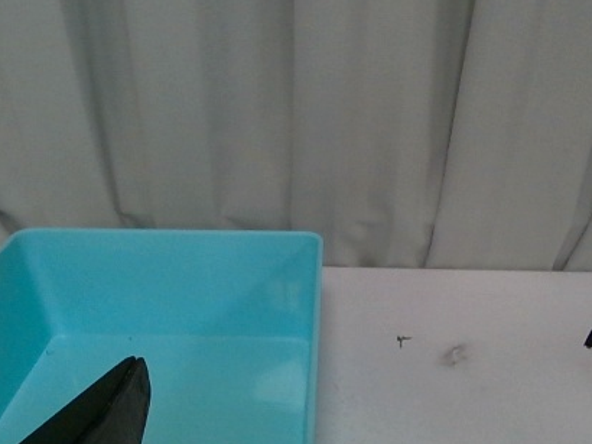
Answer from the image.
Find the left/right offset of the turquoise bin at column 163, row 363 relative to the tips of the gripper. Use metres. Left by 0.135 m
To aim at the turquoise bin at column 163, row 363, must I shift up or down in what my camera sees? Down
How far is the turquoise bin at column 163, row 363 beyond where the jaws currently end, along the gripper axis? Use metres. 0.276 m
